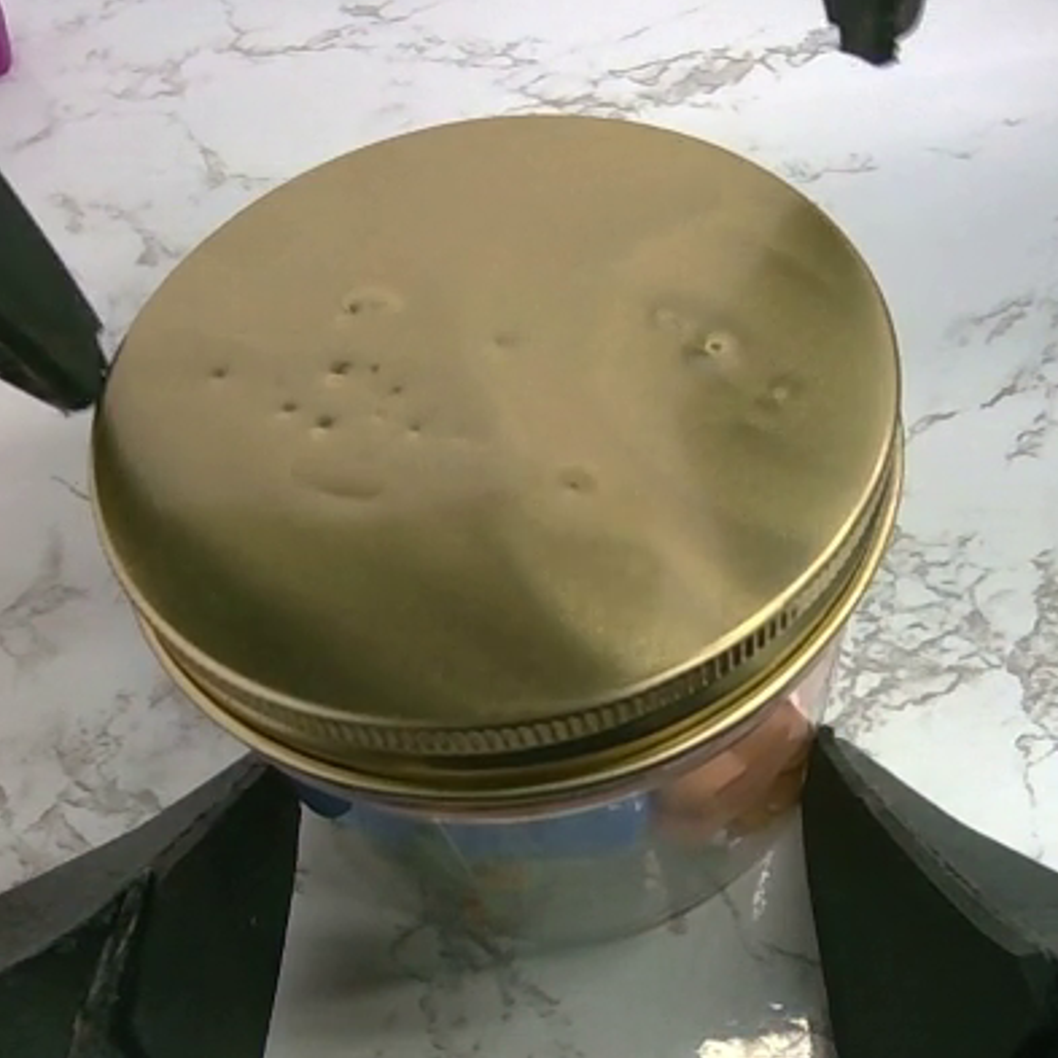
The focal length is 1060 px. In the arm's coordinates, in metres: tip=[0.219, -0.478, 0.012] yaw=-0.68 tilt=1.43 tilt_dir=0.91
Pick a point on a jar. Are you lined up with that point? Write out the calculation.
Jar: at (499, 445)
Where the gripper would land, going straight down: (552, 771)
Gap right in the picture ≈ 0.004 m
Gap up in the picture ≈ 0.005 m
Picture right, in the arm's axes = (cos(yaw), sin(yaw)) = (cos(-0.68), sin(-0.68)) = (0.778, -0.629)
Picture up, in the arm's axes = (-sin(yaw), cos(yaw)) = (0.629, 0.778)
Move = gap right * picture right + gap up * picture up = 0.004 * (0.778, -0.629) + 0.005 * (0.629, 0.778) = (0.006, 0.001) m
New position = tip + move = (0.219, -0.478) + (0.006, 0.001) = (0.225, -0.477) m
Length of the move = sqrt(0.006^2 + 0.001^2) = 0.006 m
Lined up (within 0.02 m)? 0.006 < 0.02, so yes
